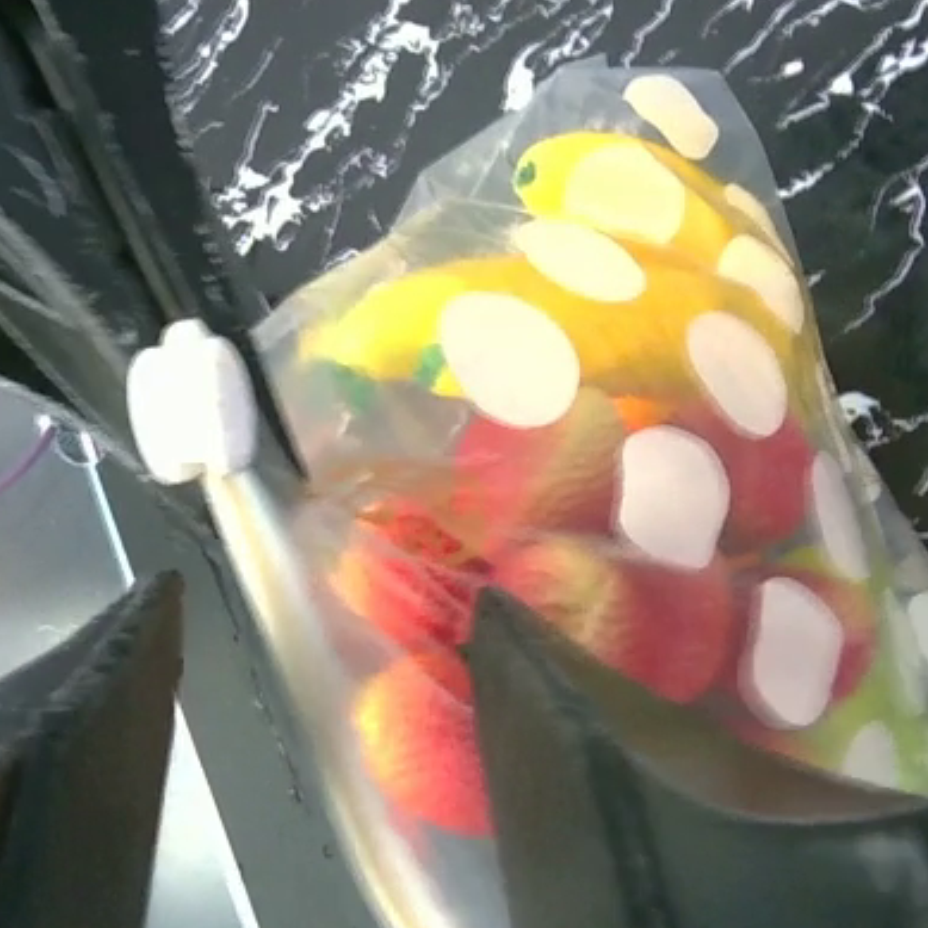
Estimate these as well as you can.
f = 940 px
aligned with the slider near x=194, y=401 within 33 mm?
No
